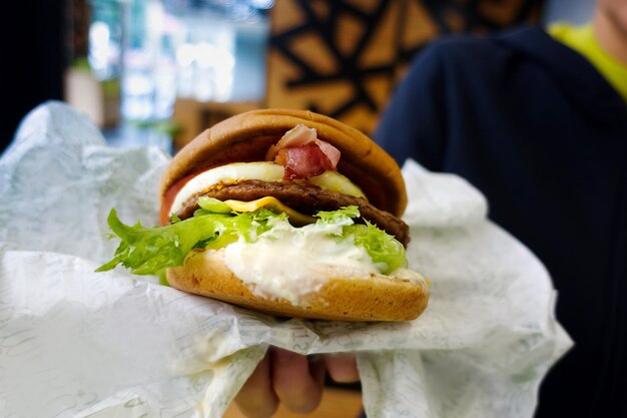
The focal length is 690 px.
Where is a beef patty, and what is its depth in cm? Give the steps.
Pixel: (302, 202)
Opposite edges: (192, 196), (409, 229)
Apparent size = √((409 - 192)² + (229 - 196)²) = 219 px
Real size ≈ 8.7 cm
Distance = focal length × real size / apparent size = 690 × 8.7 / 219 = 27.4 cm
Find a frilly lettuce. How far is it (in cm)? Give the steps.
Pixel: (238, 228)
Opposite edges: (112, 237), (392, 237)
Apparent size = 392 - 112 = 280 px
Real size ≈ 10.7 cm
Distance = focal length × real size / apparent size = 690 × 10.7 / 280 = 26.4 cm
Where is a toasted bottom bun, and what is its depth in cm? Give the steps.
Pixel: (314, 304)
Opposite edges: (167, 278), (426, 306)
Apparent size = √((426 - 167)² + (306 - 278)²) = 261 px
Real size ≈ 9.7 cm
Distance = focal length × real size / apparent size = 690 × 9.7 / 261 = 25.6 cm
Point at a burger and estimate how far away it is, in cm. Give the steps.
Pixel: (282, 221)
Opposite edges: (111, 212), (409, 239)
Apparent size = √((409 - 111)² + (239 - 212)²) = 299 px
Real size ≈ 11.7 cm
Distance = focal length × real size / apparent size = 690 × 11.7 / 299 = 27.0 cm
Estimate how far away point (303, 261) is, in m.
0.253
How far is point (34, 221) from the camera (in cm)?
31.8
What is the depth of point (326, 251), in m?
0.263
